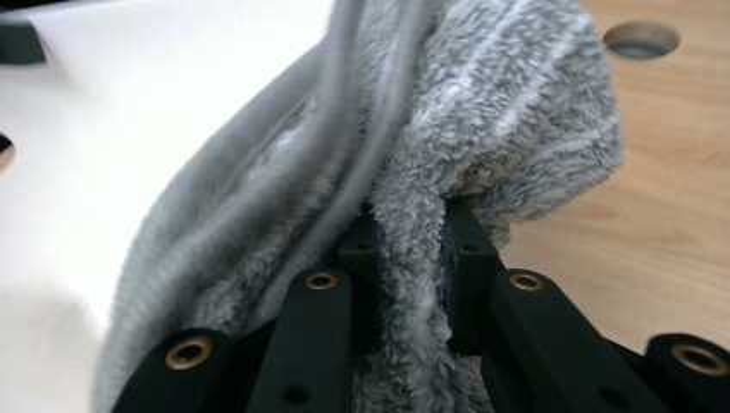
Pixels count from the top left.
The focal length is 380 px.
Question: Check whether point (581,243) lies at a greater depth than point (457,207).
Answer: Yep

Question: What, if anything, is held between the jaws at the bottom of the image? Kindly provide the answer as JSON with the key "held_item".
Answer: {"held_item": "fluffy cloth"}

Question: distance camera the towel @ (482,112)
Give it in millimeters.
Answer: Roughly 86mm.

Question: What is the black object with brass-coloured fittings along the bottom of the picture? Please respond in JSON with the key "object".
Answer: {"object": "robot gripper"}

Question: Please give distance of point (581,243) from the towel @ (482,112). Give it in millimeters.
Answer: It's about 162mm.

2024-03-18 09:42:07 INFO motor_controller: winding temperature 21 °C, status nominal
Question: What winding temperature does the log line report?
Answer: The log line reports a winding temperature of 21 °C.

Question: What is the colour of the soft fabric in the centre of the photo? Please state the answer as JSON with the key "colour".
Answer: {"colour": "grey"}

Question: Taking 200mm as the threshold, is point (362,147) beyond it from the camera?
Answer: Nope

